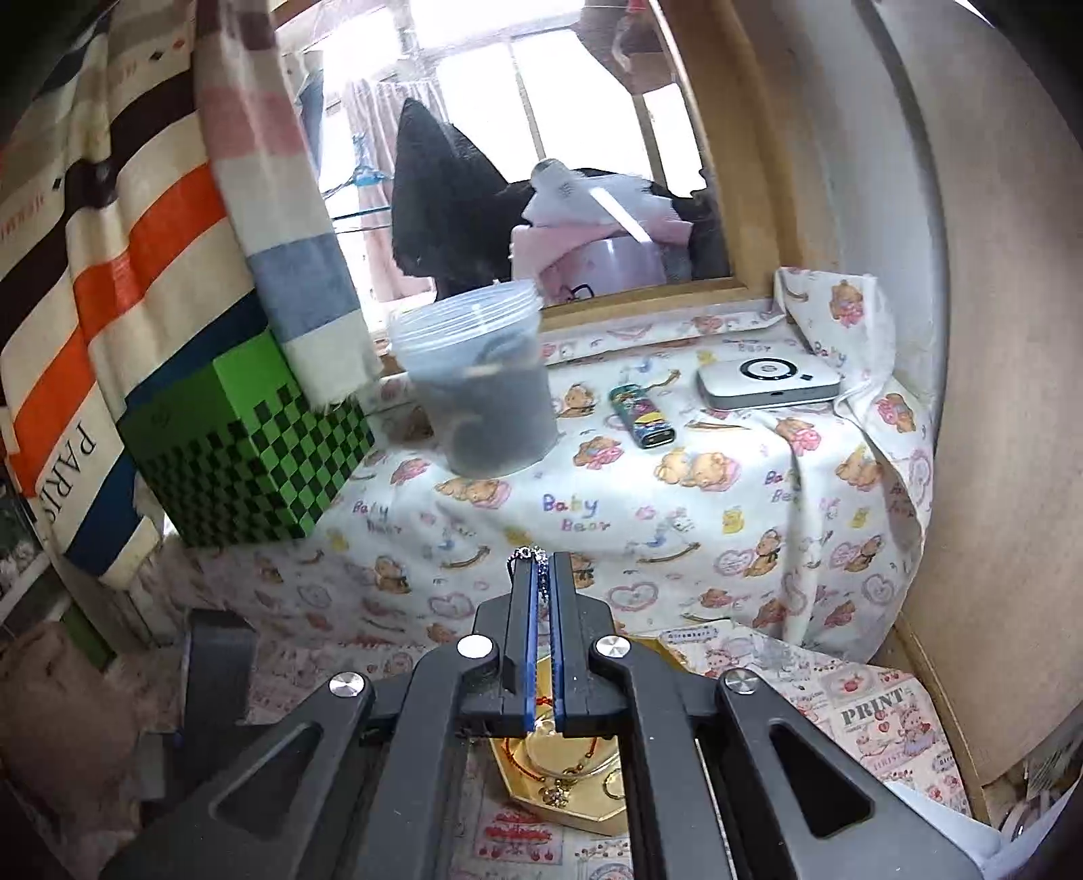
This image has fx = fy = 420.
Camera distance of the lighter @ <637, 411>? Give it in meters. about 0.260 meters
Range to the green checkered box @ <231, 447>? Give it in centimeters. about 20.8 centimeters
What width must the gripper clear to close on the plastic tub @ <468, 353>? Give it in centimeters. about 7.6 centimeters
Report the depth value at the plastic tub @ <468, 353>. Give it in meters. about 0.212 meters
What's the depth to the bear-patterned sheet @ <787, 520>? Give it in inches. about 9.1 inches
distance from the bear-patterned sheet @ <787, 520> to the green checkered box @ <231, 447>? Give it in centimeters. about 35.7 centimeters
